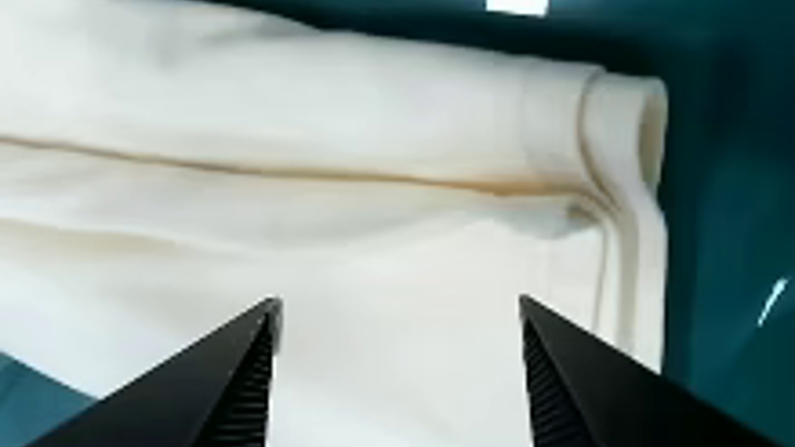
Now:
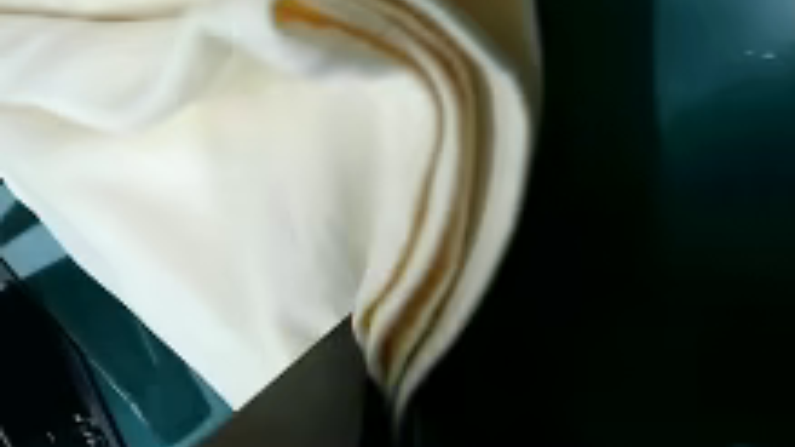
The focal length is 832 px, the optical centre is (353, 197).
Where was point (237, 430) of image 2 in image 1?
on the gripper
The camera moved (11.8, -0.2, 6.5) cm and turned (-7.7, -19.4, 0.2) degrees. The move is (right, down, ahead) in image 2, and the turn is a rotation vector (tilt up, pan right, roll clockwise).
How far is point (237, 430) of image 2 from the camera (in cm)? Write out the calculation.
Match in image 1: it moves with the camera, so can't triangulate
Depth ≈ 11.0 cm
